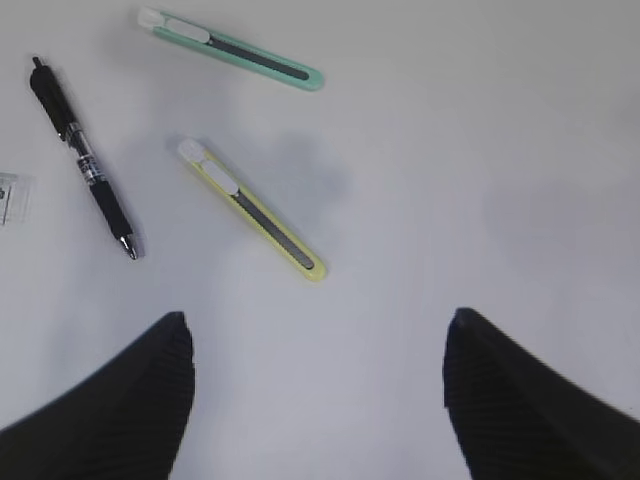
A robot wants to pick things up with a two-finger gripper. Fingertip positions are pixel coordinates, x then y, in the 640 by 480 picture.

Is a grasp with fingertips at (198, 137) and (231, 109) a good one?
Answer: No

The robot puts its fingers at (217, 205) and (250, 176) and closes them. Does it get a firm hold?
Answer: Yes

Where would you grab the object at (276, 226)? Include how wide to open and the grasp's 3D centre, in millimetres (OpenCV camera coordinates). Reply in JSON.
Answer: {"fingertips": [[234, 231], [274, 191]], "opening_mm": 38, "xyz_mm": [-45, -7, 330]}

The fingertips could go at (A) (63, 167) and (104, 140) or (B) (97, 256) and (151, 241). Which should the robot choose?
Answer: A

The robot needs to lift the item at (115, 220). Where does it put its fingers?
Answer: [[47, 187], [124, 133]]

